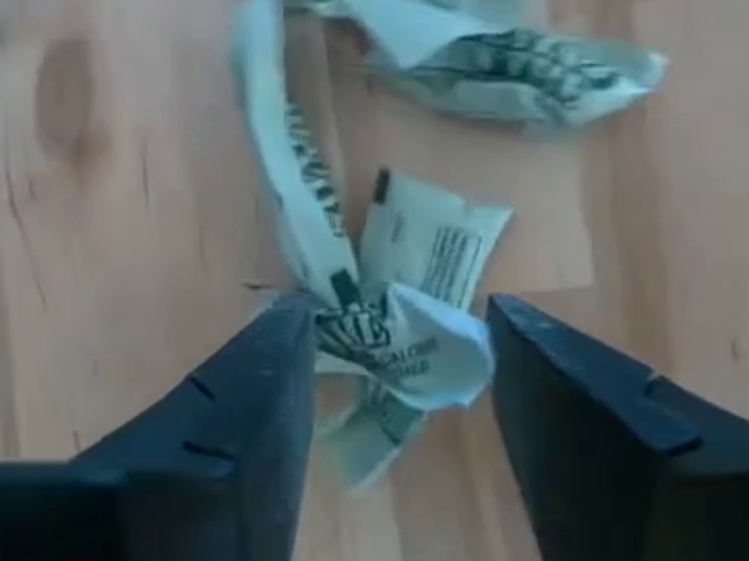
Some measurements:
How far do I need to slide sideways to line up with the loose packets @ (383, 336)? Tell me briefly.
Best guess: 3mm left.

